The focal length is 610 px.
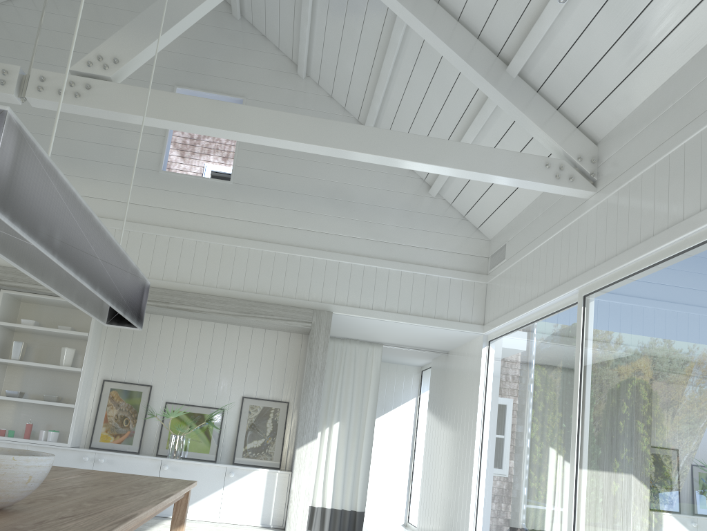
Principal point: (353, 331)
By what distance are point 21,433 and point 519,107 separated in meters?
5.63

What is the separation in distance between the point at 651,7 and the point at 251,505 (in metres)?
5.13

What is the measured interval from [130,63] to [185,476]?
3720 mm

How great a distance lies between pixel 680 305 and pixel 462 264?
3.41 metres

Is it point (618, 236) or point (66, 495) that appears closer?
point (66, 495)

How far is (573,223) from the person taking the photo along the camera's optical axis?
15.5 ft

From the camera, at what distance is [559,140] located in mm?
4442

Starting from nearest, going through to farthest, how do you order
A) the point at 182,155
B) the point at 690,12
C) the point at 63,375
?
the point at 690,12, the point at 63,375, the point at 182,155

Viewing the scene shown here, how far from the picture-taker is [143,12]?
4.19 m

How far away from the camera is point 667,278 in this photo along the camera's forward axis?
137 inches

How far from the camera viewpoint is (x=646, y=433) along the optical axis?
349cm

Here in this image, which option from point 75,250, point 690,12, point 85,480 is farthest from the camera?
point 690,12

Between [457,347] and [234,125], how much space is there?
4.24 meters

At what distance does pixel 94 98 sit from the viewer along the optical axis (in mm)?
4048

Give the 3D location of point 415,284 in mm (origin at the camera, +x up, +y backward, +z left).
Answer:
(513, -6536, -664)

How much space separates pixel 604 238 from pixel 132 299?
3.11 meters

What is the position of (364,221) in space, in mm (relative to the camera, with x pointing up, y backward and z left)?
(1195, -6575, -123)

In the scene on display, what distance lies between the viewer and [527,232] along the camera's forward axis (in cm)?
565

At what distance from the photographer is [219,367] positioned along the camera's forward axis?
646 cm

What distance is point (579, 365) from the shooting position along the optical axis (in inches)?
171

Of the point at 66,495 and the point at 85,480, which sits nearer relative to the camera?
the point at 66,495

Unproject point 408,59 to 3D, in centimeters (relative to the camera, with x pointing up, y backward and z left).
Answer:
(238, -530, -48)

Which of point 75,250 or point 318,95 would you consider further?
point 318,95
